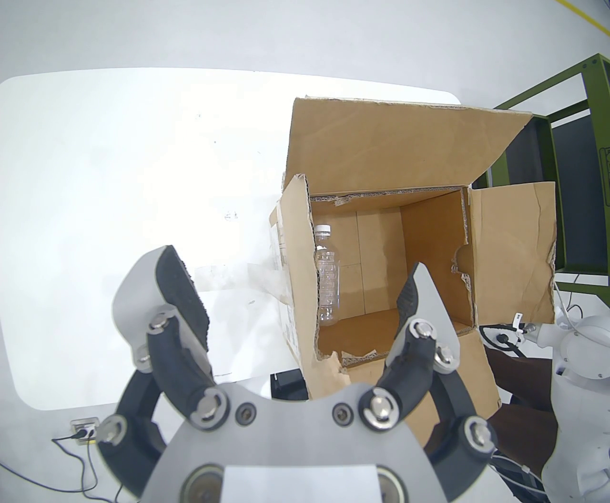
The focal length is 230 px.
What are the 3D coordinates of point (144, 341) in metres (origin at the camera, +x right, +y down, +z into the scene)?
(-0.059, 0.034, 0.085)

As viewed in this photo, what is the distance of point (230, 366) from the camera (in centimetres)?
42.9

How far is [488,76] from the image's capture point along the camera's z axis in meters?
1.369

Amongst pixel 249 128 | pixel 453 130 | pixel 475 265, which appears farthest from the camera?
pixel 249 128

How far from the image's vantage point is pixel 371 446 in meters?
0.052

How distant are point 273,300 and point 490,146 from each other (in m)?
0.417

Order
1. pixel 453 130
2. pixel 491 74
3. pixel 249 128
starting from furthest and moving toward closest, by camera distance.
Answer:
pixel 491 74 > pixel 249 128 > pixel 453 130

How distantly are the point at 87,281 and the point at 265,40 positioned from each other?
4.125 ft

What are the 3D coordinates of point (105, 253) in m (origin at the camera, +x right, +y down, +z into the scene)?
(-0.328, 0.000, 0.375)

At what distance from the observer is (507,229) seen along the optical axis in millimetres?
341

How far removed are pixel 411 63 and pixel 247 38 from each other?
908 mm

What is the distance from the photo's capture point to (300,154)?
0.758 ft

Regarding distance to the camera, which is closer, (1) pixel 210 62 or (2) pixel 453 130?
(2) pixel 453 130

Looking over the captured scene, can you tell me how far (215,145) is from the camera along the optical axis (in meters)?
0.415

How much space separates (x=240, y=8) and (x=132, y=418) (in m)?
1.533

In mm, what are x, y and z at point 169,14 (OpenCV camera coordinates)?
(-567, -1065, 912)

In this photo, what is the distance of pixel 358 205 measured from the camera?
1.259ft

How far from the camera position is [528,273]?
33.3 centimetres

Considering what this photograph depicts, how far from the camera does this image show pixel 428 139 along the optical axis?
0.833 ft

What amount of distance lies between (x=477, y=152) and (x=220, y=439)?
0.399m

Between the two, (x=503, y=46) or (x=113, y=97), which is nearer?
(x=113, y=97)

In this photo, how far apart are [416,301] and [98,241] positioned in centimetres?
47.9
